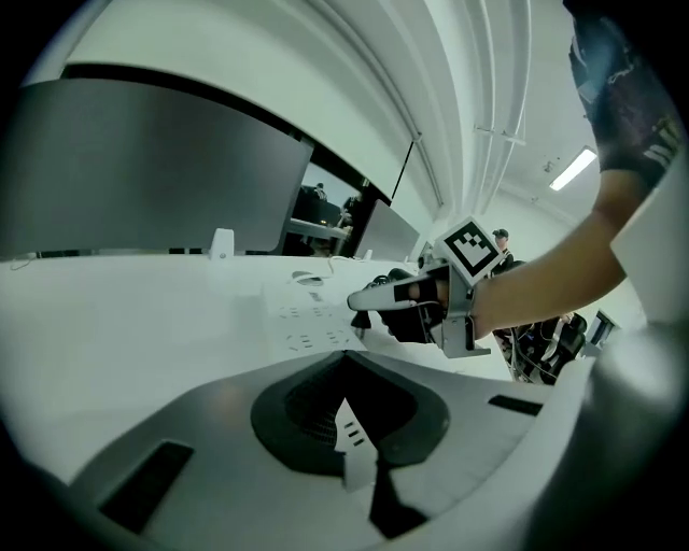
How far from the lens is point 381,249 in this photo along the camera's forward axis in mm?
774

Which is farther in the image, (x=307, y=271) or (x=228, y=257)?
(x=307, y=271)

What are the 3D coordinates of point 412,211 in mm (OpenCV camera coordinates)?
(754, -682, 1627)

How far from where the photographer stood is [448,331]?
0.162 meters

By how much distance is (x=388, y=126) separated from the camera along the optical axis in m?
0.784

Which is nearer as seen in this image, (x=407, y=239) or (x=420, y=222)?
(x=407, y=239)

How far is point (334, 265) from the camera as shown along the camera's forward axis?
47.5 cm

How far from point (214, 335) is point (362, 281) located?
1.155 ft

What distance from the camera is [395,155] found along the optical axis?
0.977 m

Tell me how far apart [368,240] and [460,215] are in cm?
341.4

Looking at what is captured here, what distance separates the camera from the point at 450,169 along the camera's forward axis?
148.4cm

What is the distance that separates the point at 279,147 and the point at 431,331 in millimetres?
380

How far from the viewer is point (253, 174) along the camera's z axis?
0.237 meters

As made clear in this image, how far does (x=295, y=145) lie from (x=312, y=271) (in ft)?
0.884

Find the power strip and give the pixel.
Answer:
(307, 324)

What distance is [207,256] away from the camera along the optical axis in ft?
0.798

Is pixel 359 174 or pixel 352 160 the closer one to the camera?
pixel 352 160

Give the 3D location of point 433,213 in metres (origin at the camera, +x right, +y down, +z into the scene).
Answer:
(1.426, -0.961, 2.305)
